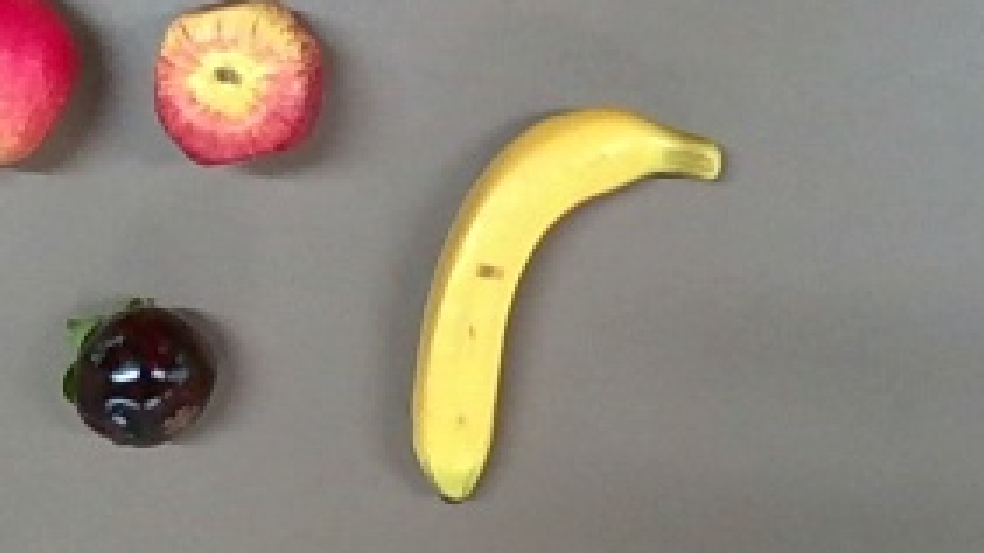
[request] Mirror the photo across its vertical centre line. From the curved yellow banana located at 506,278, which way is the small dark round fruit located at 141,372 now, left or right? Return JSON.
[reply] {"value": "right"}
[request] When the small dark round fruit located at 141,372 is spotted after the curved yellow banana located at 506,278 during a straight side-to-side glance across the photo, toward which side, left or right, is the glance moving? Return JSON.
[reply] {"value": "left"}
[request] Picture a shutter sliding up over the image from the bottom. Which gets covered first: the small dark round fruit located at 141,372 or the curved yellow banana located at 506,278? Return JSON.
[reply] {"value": "the small dark round fruit"}
